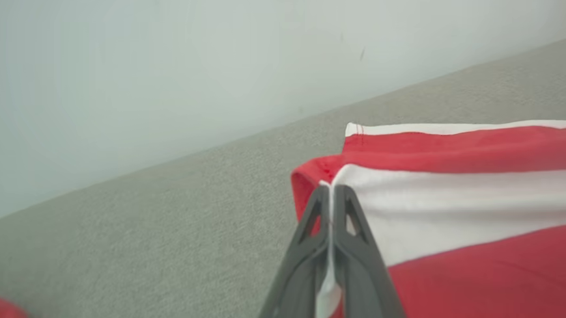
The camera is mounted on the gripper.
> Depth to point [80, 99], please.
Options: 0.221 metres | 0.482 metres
0.482 metres
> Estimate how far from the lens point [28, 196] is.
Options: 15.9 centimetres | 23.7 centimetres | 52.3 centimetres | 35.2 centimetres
52.3 centimetres
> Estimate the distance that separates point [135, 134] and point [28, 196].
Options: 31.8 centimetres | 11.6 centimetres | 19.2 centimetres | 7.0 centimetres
19.2 centimetres
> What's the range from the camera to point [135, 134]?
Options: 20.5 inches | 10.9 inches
20.5 inches
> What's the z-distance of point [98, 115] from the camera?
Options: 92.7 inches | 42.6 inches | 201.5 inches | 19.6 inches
19.6 inches
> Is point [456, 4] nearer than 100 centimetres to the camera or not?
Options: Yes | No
Yes
